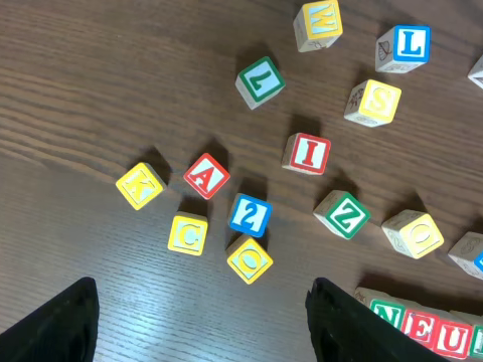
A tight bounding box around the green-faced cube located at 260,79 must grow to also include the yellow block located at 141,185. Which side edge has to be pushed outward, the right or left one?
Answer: left
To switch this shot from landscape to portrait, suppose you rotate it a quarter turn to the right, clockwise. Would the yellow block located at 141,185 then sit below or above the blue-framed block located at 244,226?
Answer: above
